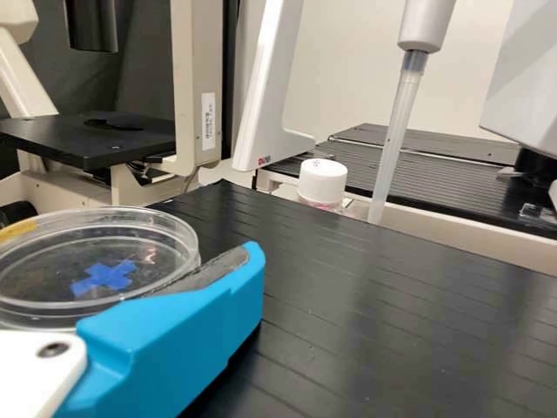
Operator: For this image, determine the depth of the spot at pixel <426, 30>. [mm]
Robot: 293 millimetres
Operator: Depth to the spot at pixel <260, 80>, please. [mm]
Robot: 375 millimetres
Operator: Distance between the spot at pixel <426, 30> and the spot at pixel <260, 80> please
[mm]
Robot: 152 millimetres
